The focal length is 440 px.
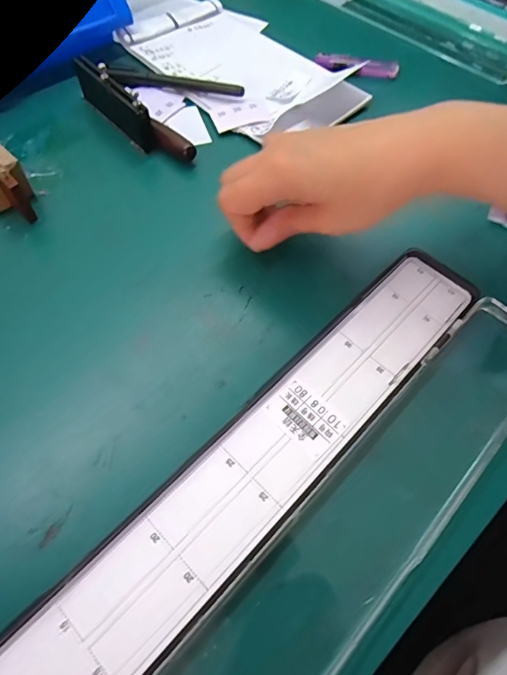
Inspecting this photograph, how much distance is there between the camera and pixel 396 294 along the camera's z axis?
11.29 inches

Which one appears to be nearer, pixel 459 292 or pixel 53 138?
pixel 459 292

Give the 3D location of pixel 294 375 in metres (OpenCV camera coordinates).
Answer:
(0.023, 0.022, 0.252)

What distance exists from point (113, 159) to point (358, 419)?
27.0 cm

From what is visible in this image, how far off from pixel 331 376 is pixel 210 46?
0.348 m

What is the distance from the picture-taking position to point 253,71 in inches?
15.78

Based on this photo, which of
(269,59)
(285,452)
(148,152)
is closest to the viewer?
(285,452)

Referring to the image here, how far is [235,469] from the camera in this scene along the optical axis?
0.737 ft

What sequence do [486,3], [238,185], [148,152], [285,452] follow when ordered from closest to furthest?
[285,452] < [238,185] < [148,152] < [486,3]

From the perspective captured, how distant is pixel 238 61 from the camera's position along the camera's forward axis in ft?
1.336

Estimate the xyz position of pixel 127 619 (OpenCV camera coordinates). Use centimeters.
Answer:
(-5.5, 12.3, 19.2)

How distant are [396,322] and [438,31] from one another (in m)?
0.362

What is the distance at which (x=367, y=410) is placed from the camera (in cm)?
24.5

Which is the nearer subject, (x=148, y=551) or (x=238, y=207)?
(x=148, y=551)

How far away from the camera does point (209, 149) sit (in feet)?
1.181

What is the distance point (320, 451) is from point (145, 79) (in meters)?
0.344

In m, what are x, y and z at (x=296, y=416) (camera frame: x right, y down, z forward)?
(0.024, 0.043, 0.240)

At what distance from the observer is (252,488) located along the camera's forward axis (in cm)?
22.1

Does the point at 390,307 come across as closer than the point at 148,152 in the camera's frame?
Yes

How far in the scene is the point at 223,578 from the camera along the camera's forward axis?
20.2 centimetres

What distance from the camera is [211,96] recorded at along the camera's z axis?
0.375 meters

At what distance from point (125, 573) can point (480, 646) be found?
27.0 centimetres

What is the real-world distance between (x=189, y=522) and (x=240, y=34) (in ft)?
1.457
